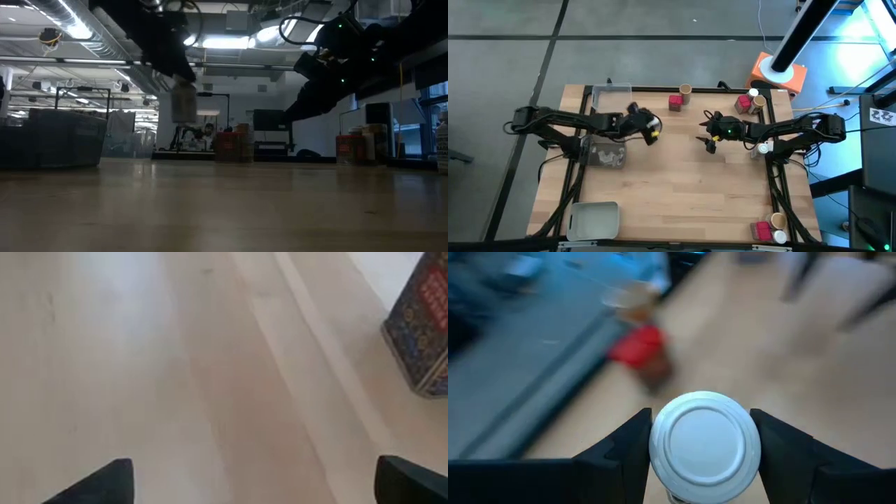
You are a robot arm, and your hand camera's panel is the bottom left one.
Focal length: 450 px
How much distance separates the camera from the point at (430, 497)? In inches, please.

3.3

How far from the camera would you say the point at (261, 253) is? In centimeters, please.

33.4

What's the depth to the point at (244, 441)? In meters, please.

0.225

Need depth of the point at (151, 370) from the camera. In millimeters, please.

247

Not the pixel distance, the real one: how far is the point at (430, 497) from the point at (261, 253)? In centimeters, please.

27.4

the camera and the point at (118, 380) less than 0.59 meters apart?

yes

